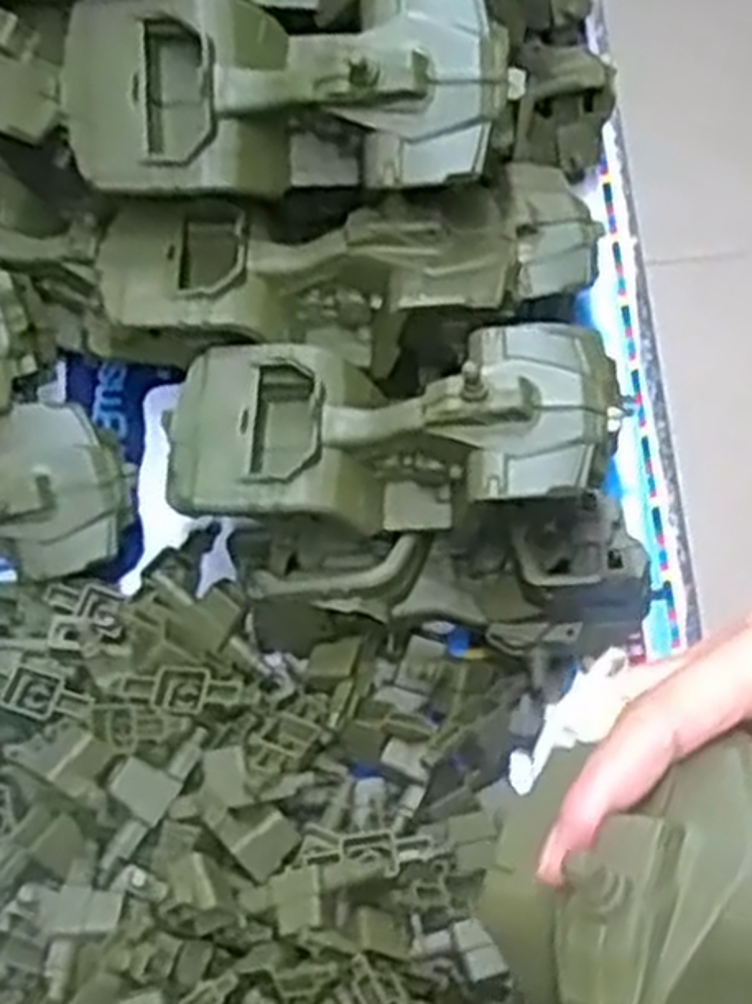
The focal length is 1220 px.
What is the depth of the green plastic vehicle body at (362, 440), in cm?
50.7
